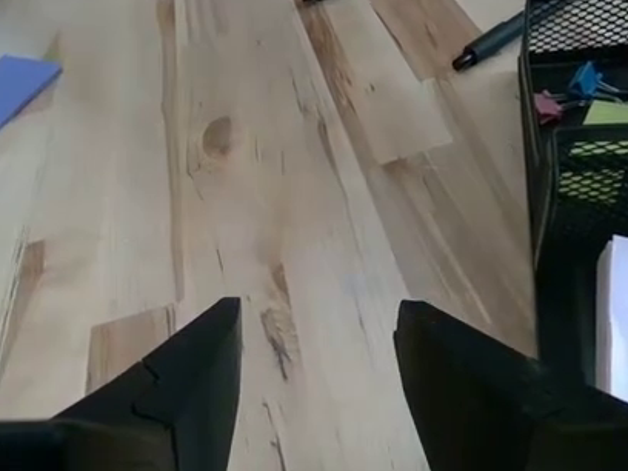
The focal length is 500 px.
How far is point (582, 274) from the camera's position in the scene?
0.18m

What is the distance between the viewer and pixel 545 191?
0.17m

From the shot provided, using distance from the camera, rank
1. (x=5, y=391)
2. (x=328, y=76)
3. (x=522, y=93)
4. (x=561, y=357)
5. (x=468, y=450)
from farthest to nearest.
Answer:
1. (x=328, y=76)
2. (x=522, y=93)
3. (x=5, y=391)
4. (x=561, y=357)
5. (x=468, y=450)

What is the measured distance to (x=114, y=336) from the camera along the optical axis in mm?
205

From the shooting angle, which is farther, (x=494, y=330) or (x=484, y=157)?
(x=484, y=157)

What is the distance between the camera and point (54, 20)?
1.401 feet

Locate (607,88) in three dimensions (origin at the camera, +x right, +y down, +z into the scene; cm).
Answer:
(12.4, -6.3, 22.3)

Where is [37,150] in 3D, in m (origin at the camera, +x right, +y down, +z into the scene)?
(-0.175, -0.054, 0.306)

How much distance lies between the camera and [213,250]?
0.731 feet

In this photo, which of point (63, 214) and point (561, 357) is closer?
point (561, 357)

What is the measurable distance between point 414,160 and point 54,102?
0.844ft

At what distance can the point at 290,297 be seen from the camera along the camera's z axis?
200 mm

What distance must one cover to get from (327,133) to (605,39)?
130 mm

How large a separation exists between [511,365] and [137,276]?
18.3cm

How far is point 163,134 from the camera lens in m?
0.28

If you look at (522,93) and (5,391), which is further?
(522,93)

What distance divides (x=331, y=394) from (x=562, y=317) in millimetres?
79

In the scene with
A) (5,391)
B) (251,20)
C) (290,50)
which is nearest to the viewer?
(5,391)

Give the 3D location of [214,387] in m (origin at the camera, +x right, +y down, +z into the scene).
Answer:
(-0.016, 0.024, 0.078)

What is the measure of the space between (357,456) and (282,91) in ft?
0.65

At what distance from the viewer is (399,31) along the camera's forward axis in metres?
0.30

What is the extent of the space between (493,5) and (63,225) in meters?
0.27

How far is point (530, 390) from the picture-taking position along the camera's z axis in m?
0.07
